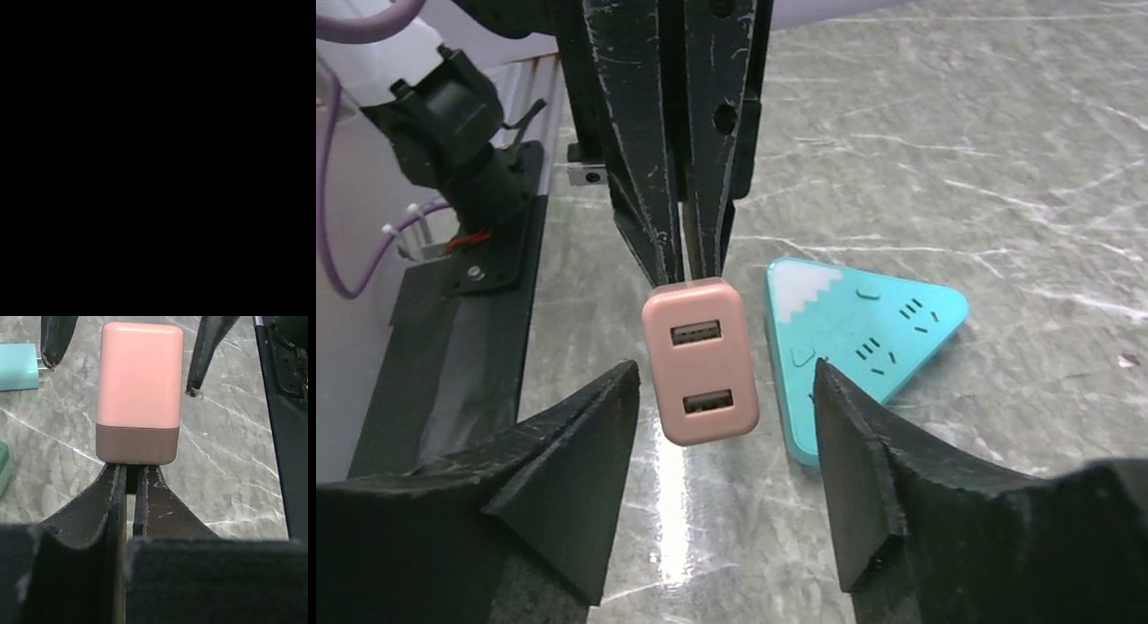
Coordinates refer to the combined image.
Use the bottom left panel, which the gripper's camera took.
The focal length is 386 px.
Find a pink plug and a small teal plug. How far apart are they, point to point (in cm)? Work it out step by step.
Pink plug: at (140, 393), depth ≈ 11.7 cm
Small teal plug: at (12, 366), depth ≈ 34.0 cm
Gap in the image plane ≈ 12.6 cm
Depth gap = 34.0 - 11.7 = 22.3 cm
Total distance = sqrt(gap in the image plane^2 + depth gap^2) = sqrt(12.6^2 + 22.3^2) = 25.6 cm
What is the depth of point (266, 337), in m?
0.488
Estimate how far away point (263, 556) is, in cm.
3.2
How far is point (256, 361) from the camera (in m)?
0.462
